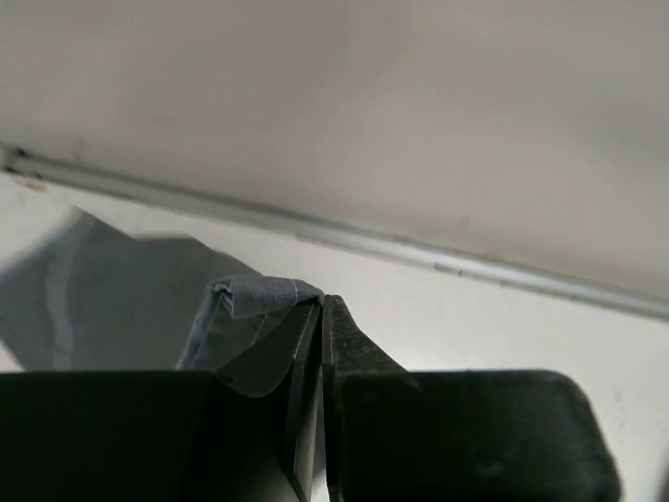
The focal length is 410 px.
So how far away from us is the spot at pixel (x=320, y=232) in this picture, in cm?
55.1cm

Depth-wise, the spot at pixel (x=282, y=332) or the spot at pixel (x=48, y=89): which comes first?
the spot at pixel (x=282, y=332)

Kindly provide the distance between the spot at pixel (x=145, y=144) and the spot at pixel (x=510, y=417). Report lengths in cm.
54.2cm

